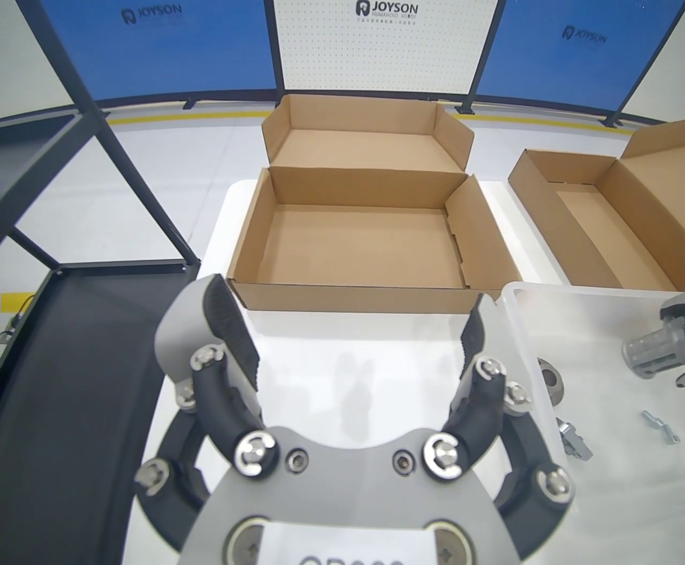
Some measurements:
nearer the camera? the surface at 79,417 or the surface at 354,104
the surface at 79,417
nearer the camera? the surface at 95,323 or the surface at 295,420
the surface at 295,420
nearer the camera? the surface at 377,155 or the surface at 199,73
the surface at 377,155
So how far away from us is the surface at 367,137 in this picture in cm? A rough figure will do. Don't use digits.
fifty-one centimetres
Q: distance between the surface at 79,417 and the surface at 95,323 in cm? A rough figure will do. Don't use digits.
nineteen centimetres
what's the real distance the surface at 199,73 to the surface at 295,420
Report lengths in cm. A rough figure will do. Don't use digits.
two hundred nine centimetres
